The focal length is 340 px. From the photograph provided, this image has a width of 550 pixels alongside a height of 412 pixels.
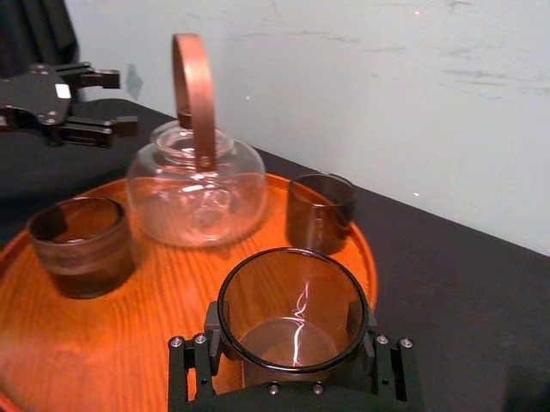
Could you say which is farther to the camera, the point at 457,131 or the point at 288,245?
the point at 457,131

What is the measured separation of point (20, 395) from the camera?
20.5cm

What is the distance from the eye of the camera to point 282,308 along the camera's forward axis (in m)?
0.20

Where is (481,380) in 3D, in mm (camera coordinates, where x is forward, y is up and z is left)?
(229, -116, -140)

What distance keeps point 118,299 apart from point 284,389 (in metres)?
0.20

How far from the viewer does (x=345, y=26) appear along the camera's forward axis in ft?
1.31

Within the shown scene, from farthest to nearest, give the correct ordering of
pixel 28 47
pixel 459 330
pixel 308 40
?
pixel 28 47 → pixel 308 40 → pixel 459 330

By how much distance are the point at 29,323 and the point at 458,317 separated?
1.097 feet

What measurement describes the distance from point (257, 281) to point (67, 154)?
1.526ft

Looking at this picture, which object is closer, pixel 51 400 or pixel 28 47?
pixel 51 400

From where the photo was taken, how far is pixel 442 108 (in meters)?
0.37

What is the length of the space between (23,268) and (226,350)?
24.6 centimetres

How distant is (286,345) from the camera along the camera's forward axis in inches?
7.35

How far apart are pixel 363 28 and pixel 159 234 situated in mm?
323

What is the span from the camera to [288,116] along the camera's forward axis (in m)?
0.51

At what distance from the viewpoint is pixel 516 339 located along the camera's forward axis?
0.849 feet

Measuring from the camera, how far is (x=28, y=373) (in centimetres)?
21.7

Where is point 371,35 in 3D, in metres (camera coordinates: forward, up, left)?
(0.386, 0.202, -0.109)

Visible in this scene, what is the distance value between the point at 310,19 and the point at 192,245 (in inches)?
12.61

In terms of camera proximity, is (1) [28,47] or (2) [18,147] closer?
(2) [18,147]

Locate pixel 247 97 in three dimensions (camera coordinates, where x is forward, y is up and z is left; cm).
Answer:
(54.6, 18.4, 4.8)

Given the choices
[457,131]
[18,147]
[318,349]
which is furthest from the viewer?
[18,147]

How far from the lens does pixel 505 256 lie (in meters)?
0.34
